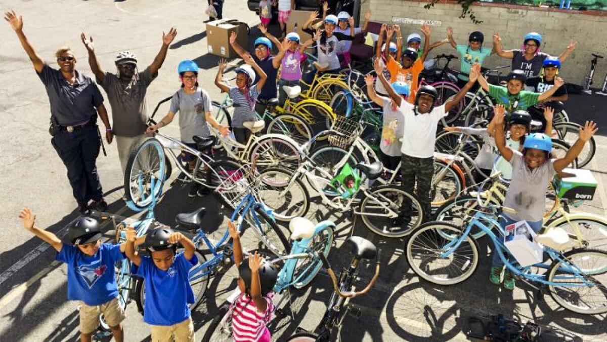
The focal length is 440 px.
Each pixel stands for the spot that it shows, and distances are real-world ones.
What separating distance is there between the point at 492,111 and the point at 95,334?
22.3 ft

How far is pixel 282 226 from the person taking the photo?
20.2ft

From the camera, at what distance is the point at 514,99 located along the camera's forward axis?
6.54 m

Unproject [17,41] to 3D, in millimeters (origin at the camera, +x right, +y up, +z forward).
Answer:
(-8694, 3928, 13422)

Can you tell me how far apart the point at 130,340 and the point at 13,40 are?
13.0 meters

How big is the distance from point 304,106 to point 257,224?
341cm

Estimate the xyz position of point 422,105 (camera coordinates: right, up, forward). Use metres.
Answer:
(1.39, 0.77, 5.18)

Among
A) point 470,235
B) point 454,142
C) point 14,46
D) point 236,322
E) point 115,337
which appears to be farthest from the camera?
point 14,46

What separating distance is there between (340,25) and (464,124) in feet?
12.3

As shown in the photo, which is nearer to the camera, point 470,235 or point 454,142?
point 470,235

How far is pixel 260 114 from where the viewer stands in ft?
25.3

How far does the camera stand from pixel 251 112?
6.77 m

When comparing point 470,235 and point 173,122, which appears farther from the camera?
point 173,122

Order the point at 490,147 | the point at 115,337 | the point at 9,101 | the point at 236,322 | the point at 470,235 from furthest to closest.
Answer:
1. the point at 9,101
2. the point at 490,147
3. the point at 470,235
4. the point at 115,337
5. the point at 236,322

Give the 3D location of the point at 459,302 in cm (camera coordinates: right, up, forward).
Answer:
(175, -148, 496)

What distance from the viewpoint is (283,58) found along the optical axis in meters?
7.86

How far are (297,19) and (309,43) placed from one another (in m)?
4.54

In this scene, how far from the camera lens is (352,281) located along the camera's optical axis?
4.17m

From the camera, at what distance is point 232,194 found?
578 cm

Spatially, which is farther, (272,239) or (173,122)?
(173,122)

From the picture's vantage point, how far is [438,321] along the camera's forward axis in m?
4.72

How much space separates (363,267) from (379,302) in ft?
1.91

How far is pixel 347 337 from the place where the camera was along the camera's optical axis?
4.50 meters
